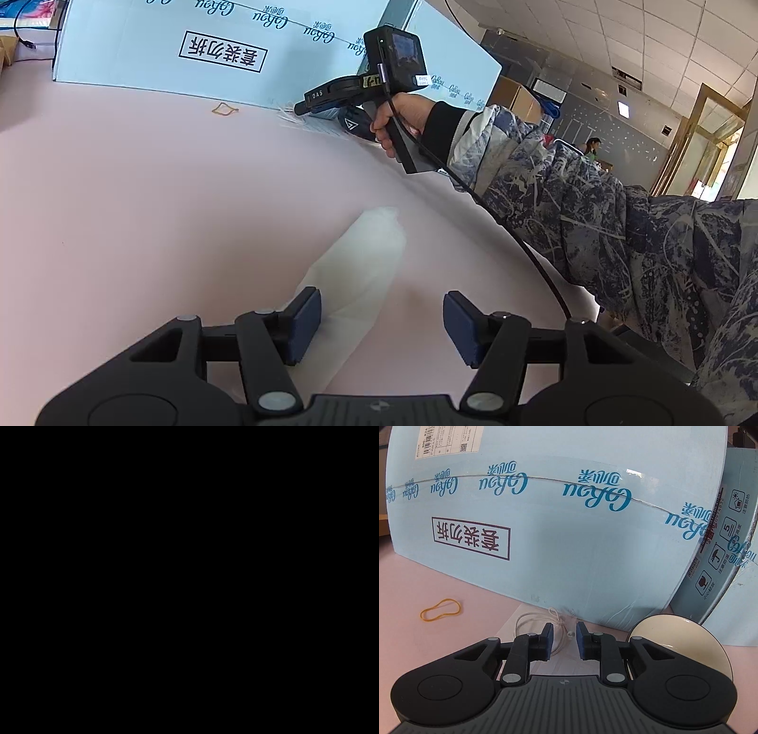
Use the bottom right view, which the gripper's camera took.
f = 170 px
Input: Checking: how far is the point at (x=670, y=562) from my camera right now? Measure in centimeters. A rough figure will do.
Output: Around 15 cm.
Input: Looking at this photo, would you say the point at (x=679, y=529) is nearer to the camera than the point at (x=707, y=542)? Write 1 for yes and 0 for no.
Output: 1
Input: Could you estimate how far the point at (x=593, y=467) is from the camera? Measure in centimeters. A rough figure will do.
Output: 12 cm or so.
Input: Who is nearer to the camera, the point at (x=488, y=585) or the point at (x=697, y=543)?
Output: The point at (x=697, y=543), by the look of it.
